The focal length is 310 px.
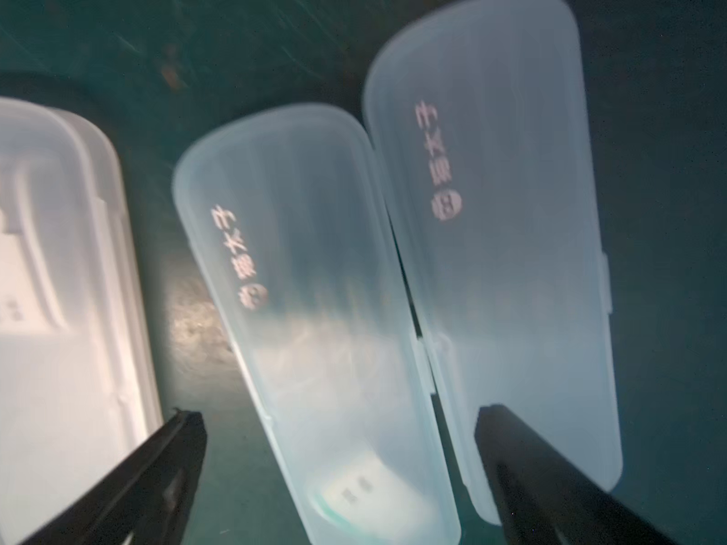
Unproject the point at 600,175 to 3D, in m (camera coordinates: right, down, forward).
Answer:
(0.100, -0.039, 0.140)

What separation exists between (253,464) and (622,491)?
20.5 cm

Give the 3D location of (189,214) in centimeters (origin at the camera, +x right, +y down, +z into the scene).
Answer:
(-7.3, -2.3, 12.0)

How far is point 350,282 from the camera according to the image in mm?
137

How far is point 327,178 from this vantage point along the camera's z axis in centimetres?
12.5

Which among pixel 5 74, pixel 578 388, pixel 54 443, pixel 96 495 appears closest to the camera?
pixel 96 495

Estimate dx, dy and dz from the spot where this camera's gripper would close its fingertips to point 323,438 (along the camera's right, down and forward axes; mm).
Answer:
(-12, 30, 60)

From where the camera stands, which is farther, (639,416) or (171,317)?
(639,416)

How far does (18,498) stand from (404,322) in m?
0.21

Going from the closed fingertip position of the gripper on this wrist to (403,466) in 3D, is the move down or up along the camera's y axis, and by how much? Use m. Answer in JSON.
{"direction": "down", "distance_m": 0.046}

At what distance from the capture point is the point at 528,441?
8.1 centimetres

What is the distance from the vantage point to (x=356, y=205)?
0.13 m

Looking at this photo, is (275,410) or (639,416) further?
(639,416)

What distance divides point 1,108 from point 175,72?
6.0cm

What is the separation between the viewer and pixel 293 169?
0.12 m

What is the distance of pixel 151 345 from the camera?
0.436ft

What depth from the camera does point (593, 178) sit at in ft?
0.46

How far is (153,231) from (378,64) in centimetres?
11.1

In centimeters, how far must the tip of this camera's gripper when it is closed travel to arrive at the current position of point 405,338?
6.2

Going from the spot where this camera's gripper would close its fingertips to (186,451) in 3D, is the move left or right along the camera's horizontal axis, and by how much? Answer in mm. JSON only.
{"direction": "left", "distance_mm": 44}

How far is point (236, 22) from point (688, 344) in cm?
24.6

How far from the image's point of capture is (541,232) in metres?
0.14

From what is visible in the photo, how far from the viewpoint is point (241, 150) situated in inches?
4.62

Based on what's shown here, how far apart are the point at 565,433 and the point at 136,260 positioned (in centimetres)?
22.4

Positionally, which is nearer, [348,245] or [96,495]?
[96,495]

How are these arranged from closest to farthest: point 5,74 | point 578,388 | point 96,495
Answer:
point 96,495 → point 5,74 → point 578,388

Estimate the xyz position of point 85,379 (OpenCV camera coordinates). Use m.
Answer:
(-0.119, 0.043, 0.120)
